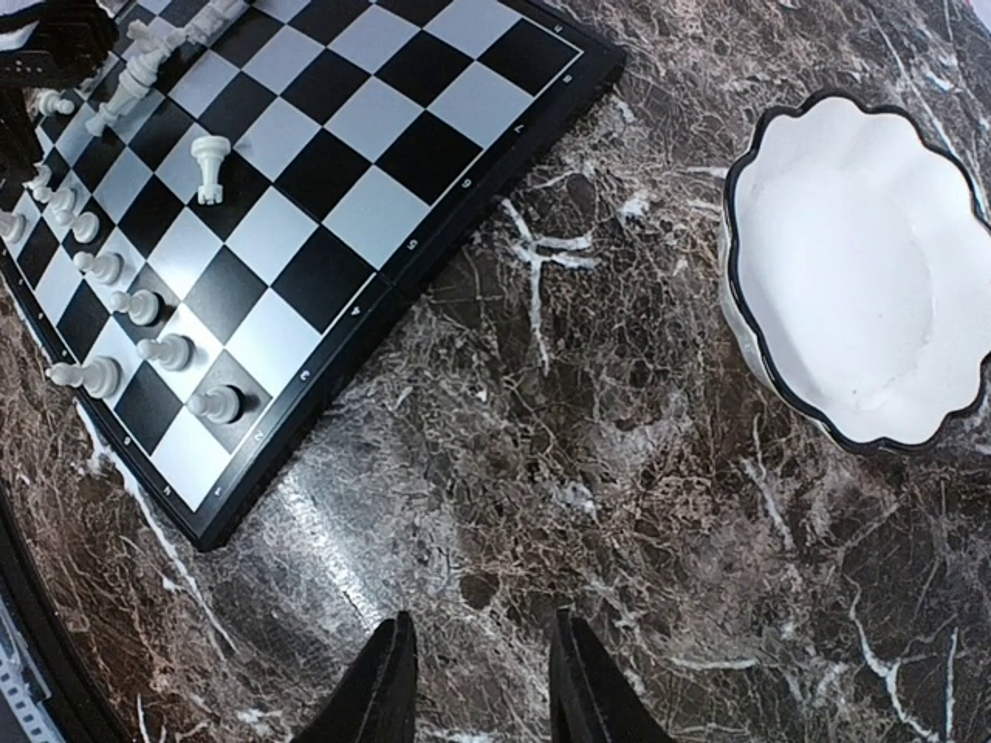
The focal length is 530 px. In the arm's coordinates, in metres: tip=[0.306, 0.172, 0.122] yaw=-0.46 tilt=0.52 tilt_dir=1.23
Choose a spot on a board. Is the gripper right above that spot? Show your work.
Board: pixel (377, 119)
Where the gripper would land: (502, 523)
Offset right in the picture ~ -0.050 m
Offset up in the picture ~ 0.164 m
Picture right, in the arm's axes = (cos(yaw), sin(yaw)) = (cos(-0.46), sin(-0.46)) = (0.896, -0.444)
Picture up, in the arm's axes = (-sin(yaw), cos(yaw)) = (0.444, 0.896)
Move = offset right * picture right + offset up * picture up = -0.050 * (0.896, -0.444) + 0.164 * (0.444, 0.896) = (0.028, 0.169) m
Target = tip + move = (0.306, 0.172) + (0.028, 0.169) = (0.334, 0.341) m
Length of the move = sqrt(0.028**2 + 0.169**2) = 0.171 m
Lined up (within 0.02 m)? 0.171 >= 0.02, so no
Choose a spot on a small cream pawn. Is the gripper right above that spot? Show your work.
Small cream pawn: pixel (98, 378)
Where the gripper would land: (502, 523)
Offset right in the picture ~ -0.179 m
Offset up in the picture ~ 0.057 m
Picture right, in the arm's axes = (cos(yaw), sin(yaw)) = (cos(-0.46), sin(-0.46)) = (0.896, -0.444)
Picture up, in the arm's axes = (-sin(yaw), cos(yaw)) = (0.444, 0.896)
Move = offset right * picture right + offset up * picture up = -0.179 * (0.896, -0.444) + 0.057 * (0.444, 0.896) = (-0.135, 0.131) m
Target = tip + move = (0.306, 0.172) + (-0.135, 0.131) = (0.171, 0.303) m
Length of the move = sqrt((-0.135)**2 + 0.131**2) = 0.188 m
Lined up (within 0.02 m)? 0.188 >= 0.02, so no
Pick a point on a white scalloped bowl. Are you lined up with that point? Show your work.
White scalloped bowl: pixel (858, 243)
Where the gripper would land: (502, 523)
Offset right in the picture ~ 0.158 m
Offset up in the picture ~ 0.114 m
Picture right, in the arm's axes = (cos(yaw), sin(yaw)) = (cos(-0.46), sin(-0.46)) = (0.896, -0.444)
Picture up, in the arm's axes = (-sin(yaw), cos(yaw)) = (0.444, 0.896)
Move = offset right * picture right + offset up * picture up = 0.158 * (0.896, -0.444) + 0.114 * (0.444, 0.896) = (0.192, 0.032) m
Target = tip + move = (0.306, 0.172) + (0.192, 0.032) = (0.498, 0.204) m
Length of the move = sqrt(0.192**2 + 0.032**2) = 0.195 m
Lined up (within 0.02 m)? 0.195 >= 0.02, so no
